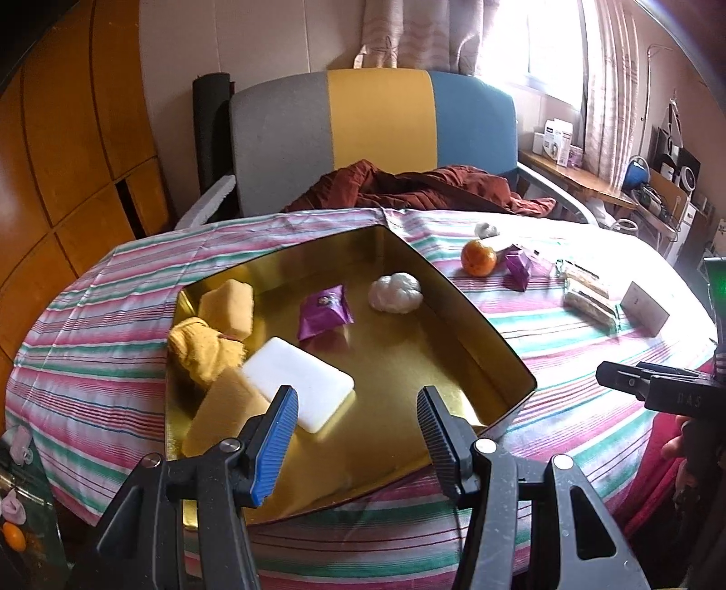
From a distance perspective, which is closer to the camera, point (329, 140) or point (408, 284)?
point (408, 284)

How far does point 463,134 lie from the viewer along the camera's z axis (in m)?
0.831

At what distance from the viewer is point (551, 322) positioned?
0.291 meters

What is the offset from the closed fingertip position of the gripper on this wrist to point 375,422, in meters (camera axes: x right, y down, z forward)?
(0.015, 0.054, 0.092)

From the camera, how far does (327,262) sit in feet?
1.180

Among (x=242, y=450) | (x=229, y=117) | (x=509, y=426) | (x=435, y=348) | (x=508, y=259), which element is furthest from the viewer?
(x=229, y=117)

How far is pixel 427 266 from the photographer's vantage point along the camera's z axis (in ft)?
0.939

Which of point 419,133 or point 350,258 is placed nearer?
point 350,258

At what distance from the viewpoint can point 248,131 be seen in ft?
2.642

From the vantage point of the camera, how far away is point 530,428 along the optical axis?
0.198m

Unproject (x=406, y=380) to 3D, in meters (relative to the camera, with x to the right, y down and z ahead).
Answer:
(0.045, 0.059, 0.249)

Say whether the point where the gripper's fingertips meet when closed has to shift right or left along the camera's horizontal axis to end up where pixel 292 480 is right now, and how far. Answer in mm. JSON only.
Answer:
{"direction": "left", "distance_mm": 50}

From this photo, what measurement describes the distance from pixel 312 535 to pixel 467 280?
333 millimetres

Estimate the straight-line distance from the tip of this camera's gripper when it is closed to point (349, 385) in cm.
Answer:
10.3

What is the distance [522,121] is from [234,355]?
5.397 feet

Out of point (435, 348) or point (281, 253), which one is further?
point (281, 253)

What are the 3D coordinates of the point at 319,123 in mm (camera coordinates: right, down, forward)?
(-131, -681, 809)

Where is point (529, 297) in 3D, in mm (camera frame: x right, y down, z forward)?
(233, -25, 324)

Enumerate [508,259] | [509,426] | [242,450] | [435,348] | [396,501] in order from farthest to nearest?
[508,259] > [435,348] > [509,426] > [396,501] > [242,450]

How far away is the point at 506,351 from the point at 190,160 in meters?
1.496

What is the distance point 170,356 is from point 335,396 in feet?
0.520

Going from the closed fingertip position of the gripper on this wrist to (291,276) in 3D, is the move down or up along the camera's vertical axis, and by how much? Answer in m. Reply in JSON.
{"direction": "up", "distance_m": 0.087}

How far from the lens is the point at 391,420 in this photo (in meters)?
0.223

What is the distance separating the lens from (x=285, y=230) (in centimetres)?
46.6

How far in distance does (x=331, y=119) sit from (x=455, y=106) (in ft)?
1.539

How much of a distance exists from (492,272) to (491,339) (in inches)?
7.07

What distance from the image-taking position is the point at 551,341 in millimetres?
268
